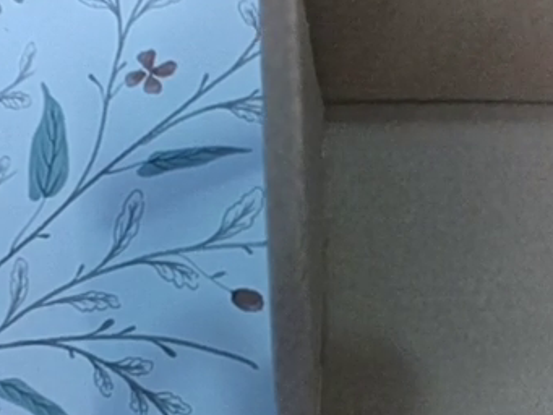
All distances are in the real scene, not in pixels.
What's the length of the vector from pixel (7, 299) to pixel (235, 182)?
Answer:
0.072 metres
Given pixel (390, 70) and pixel (7, 299), return the one closer to the camera.
Answer:
pixel (390, 70)
is pixel (30, 347) behind pixel (305, 376) depth-wise
Answer:
yes
Looking at this photo, what's the depth of pixel (169, 169)?
Answer:
0.144 metres
